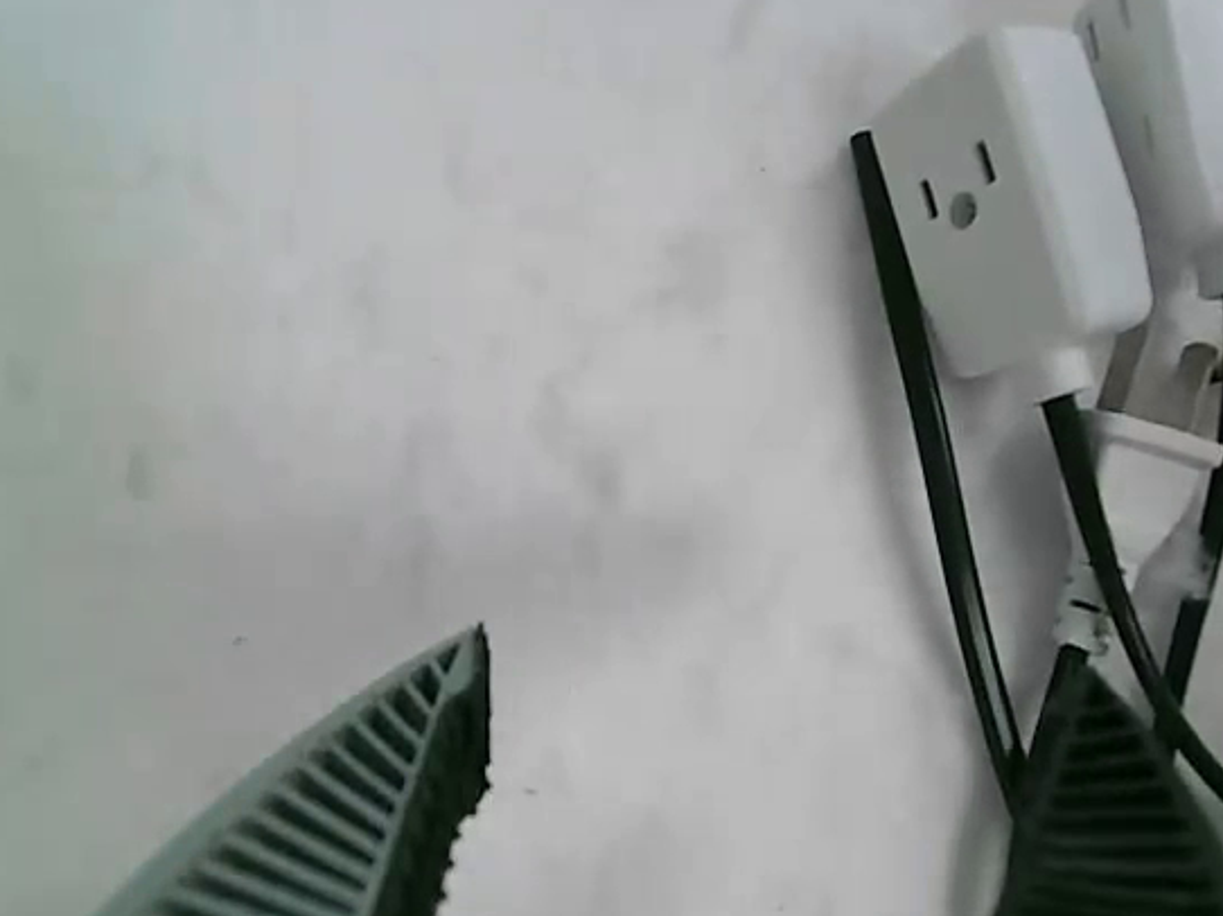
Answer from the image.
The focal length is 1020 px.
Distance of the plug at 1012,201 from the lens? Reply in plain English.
The image puts the plug at 1012,201 at a depth of 14.1 cm.
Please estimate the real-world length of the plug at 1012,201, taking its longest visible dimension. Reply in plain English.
The span of the plug at 1012,201 along its longest direction is 5.1 cm.
